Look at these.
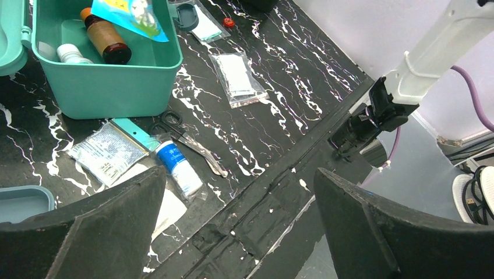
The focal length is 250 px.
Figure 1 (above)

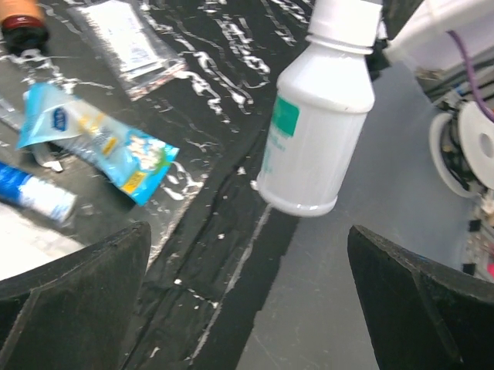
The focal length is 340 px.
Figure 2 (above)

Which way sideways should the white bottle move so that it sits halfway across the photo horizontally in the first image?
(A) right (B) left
(A)
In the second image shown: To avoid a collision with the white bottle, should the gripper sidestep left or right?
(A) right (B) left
(B)
